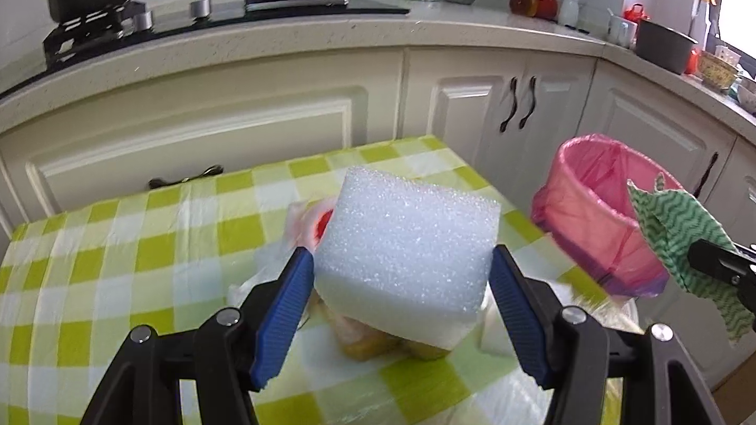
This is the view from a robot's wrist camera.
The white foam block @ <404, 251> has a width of 2.5 inches.
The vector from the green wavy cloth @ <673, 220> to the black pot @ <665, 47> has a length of 28.2 inches.
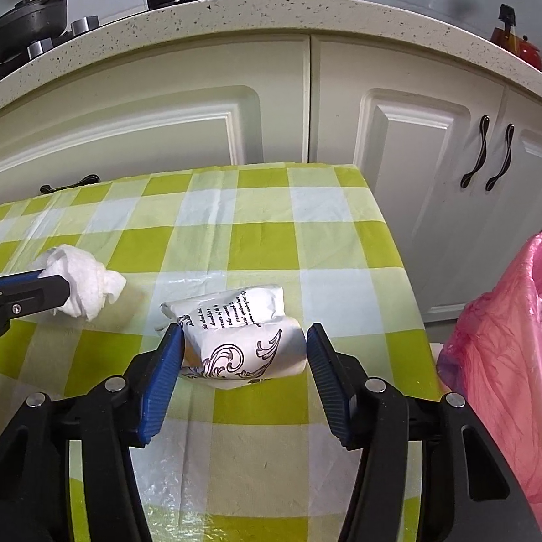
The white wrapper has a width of 1.9 inches.
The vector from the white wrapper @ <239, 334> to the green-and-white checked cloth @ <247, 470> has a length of 3.4 inches.
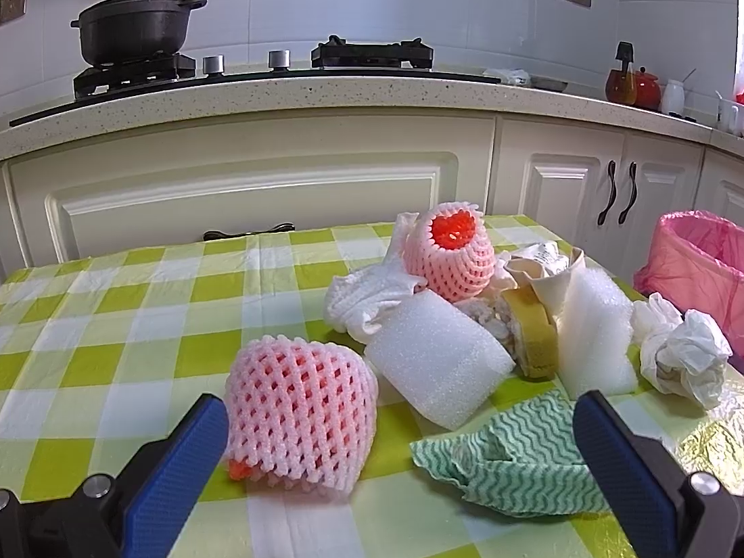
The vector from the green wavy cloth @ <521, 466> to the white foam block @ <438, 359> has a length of 3.0 inches.
